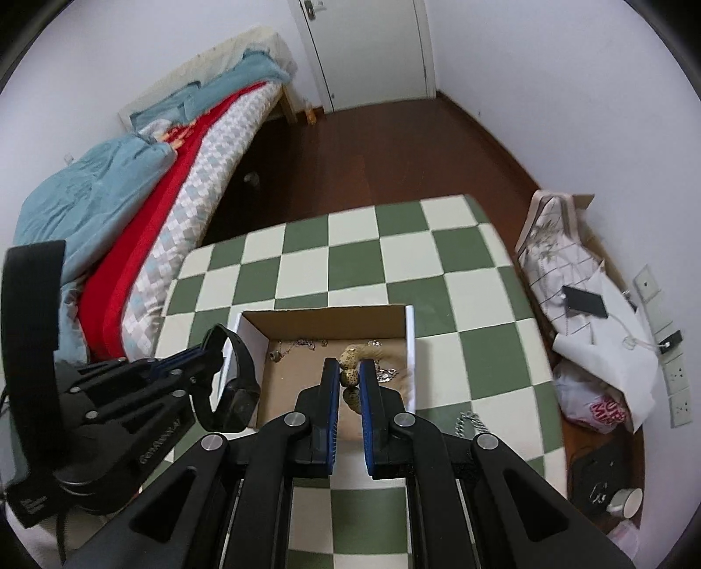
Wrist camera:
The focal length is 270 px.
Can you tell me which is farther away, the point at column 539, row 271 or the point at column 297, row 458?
point at column 539, row 271
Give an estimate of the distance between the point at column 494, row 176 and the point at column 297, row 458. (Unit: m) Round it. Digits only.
1.38
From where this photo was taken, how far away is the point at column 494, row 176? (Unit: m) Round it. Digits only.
1.07
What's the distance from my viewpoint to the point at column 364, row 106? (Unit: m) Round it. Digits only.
1.80
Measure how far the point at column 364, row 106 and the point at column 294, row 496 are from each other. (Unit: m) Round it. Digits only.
2.38
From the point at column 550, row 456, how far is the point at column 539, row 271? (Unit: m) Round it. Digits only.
0.51
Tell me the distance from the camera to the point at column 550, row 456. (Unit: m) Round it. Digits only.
0.19
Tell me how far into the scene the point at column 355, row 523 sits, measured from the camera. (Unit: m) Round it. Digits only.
0.20
